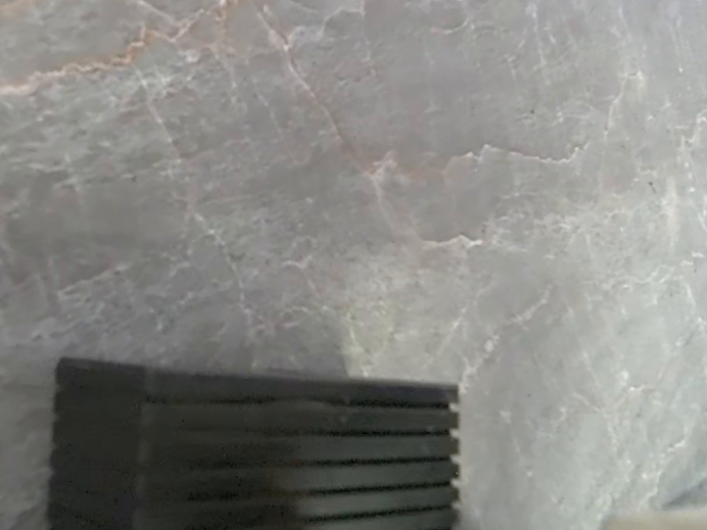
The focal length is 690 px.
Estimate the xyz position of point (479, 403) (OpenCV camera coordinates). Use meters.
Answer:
(0.028, 0.031, 0.185)

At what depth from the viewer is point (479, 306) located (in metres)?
0.190

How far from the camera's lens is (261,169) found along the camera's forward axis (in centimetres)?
13.9

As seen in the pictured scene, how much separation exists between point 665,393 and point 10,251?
0.736ft

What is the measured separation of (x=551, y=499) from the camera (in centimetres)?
20.4

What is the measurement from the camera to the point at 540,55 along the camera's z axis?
226 millimetres

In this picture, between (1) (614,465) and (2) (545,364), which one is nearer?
(2) (545,364)

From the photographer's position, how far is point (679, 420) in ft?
0.872

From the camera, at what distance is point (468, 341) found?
185 millimetres

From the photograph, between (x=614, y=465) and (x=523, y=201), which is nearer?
(x=523, y=201)

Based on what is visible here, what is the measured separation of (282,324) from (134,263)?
3.5 centimetres

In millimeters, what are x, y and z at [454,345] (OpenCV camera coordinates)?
(22, 18, 180)

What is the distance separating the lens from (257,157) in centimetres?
13.9

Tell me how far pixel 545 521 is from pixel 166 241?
0.428ft

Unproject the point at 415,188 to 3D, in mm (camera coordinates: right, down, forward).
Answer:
(13, -18, 176)

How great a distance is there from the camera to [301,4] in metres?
0.152

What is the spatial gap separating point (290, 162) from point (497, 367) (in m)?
0.080

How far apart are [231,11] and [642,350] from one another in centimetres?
17.7

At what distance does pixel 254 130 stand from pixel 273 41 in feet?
0.067

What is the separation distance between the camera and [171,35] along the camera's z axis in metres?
0.126
